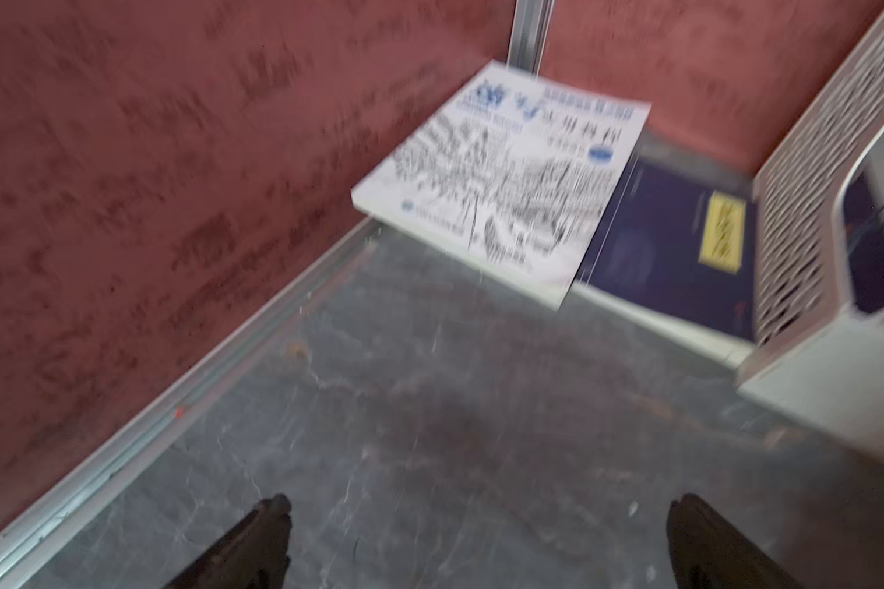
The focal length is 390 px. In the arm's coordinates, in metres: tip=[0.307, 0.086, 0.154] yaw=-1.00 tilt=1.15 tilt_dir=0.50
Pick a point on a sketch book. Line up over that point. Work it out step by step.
Sketch book: pixel (499, 171)
Going straight down, the gripper lands at: (441, 575)
Gap right in the picture ≈ 0.035 m
Gap up in the picture ≈ 0.282 m
Picture right, in the arm's axes = (cos(yaw), sin(yaw)) = (cos(-1.00), sin(-1.00)) = (0.540, -0.841)
Picture up, in the arm's axes = (-sin(yaw), cos(yaw)) = (0.841, 0.540)
Move = gap right × picture right + gap up × picture up = 0.035 × (0.540, -0.841) + 0.282 × (0.841, 0.540) = (0.256, 0.123) m
Target = tip + move = (0.307, 0.086) + (0.256, 0.123) = (0.563, 0.209) m
Length of the move = √(0.256² + 0.123²) = 0.284 m
Lined up before the move (within 0.02 m)? 0.284 ≥ 0.02, so no
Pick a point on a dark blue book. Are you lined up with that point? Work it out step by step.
Dark blue book: pixel (664, 237)
Going straight down, the gripper lands at: (441, 575)
Gap right in the picture ≈ 0.177 m
Gap up in the picture ≈ 0.226 m
Picture right, in the arm's axes = (cos(yaw), sin(yaw)) = (cos(-1.00), sin(-1.00)) = (0.540, -0.841)
Picture up, in the arm's axes = (-sin(yaw), cos(yaw)) = (0.841, 0.540)
Move = gap right × picture right + gap up × picture up = 0.177 × (0.540, -0.841) + 0.226 × (0.841, 0.540) = (0.286, -0.027) m
Target = tip + move = (0.307, 0.086) + (0.286, -0.027) = (0.593, 0.059) m
Length of the move = √(0.286² + (-0.027)²) = 0.287 m
Lined up (within 0.02 m)? 0.287 ≥ 0.02, so no
